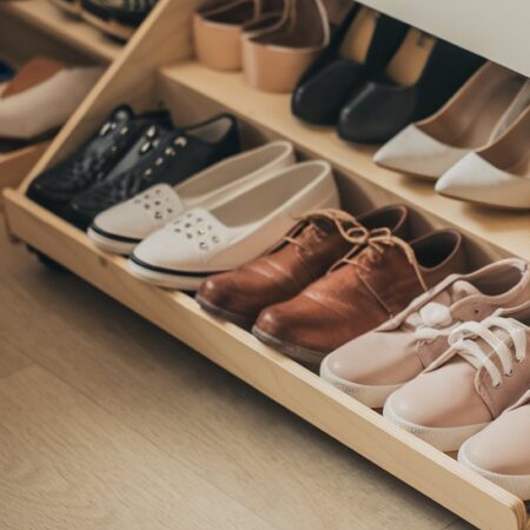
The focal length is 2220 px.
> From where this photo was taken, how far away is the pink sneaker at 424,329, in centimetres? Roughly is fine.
Approx. 248 centimetres
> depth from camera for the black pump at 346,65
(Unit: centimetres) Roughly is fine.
Approx. 281 centimetres
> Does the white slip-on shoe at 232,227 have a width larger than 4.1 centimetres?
Yes
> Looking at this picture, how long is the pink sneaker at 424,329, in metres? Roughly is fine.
Approx. 0.26 metres
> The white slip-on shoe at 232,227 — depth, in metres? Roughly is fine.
Approx. 2.70 metres
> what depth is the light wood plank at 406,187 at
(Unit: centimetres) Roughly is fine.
Approx. 267 centimetres
